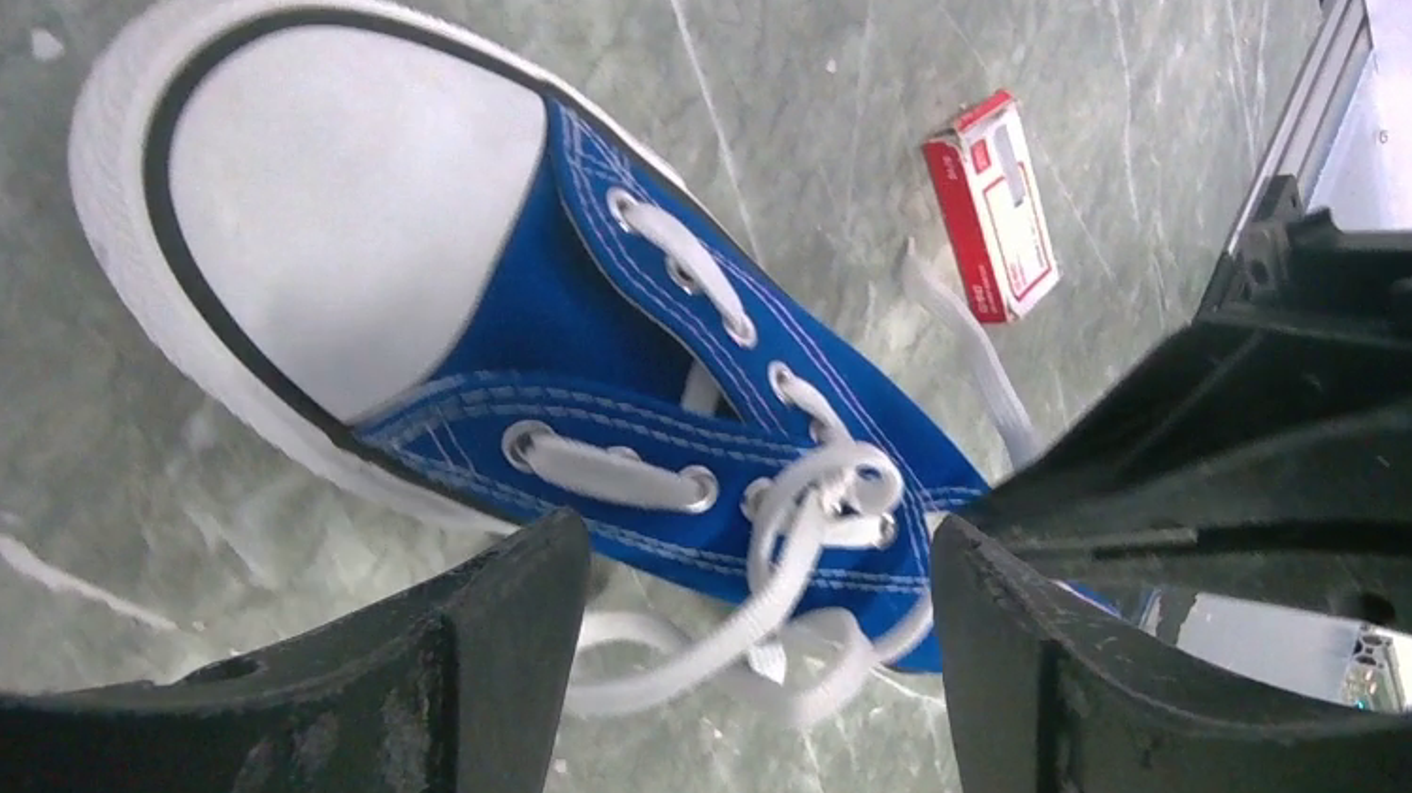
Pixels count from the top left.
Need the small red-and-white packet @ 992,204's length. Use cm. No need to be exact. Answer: 7 cm end to end.
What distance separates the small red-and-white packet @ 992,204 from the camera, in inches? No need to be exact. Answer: Estimated at 11 in.
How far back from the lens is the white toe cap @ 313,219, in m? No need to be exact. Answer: It's 0.12 m away.
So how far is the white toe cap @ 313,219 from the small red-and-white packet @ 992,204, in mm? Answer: Close to 214 mm.
